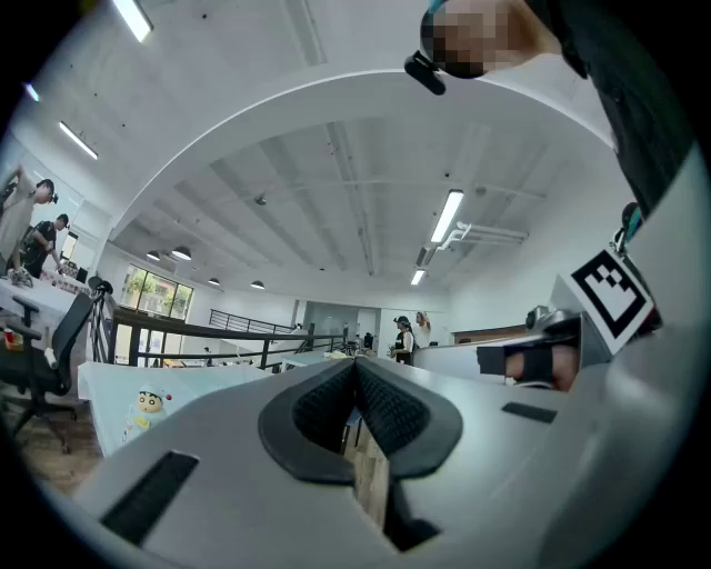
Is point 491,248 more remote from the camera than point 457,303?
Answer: nope
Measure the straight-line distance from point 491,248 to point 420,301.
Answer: 309 centimeters
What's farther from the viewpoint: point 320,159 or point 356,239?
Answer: point 356,239
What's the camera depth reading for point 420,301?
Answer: 582 centimeters
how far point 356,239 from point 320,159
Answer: 243 centimeters
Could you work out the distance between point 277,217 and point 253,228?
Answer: 110 centimeters
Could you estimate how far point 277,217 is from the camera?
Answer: 384 centimeters
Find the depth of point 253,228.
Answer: 433 centimeters
